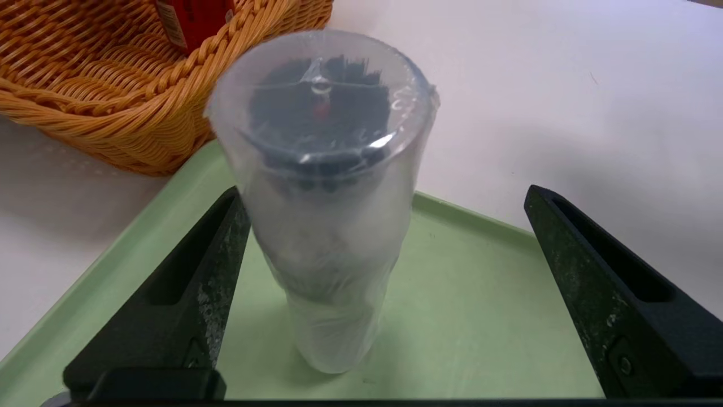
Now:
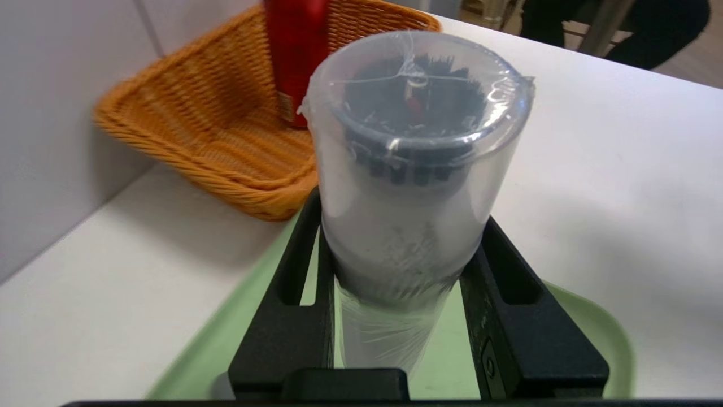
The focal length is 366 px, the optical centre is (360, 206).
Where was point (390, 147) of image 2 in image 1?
moved
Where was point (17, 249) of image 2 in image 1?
out of view
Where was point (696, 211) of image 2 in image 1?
[679, 132]
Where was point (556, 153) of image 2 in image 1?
[518, 75]
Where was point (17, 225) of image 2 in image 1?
out of view
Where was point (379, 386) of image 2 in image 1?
on the gripper
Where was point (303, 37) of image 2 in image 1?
out of view
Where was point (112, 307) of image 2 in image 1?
out of view
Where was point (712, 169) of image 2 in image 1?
[692, 85]
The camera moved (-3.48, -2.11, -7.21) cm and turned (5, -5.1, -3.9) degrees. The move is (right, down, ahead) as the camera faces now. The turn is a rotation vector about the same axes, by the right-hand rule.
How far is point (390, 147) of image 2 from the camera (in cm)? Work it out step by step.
Same point in image 1: it moved, so can't triangulate
Depth ≈ 7.5 cm
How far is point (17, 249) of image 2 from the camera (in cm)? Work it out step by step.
Same point in image 1: out of view, so can't triangulate
Depth ≈ 28.2 cm
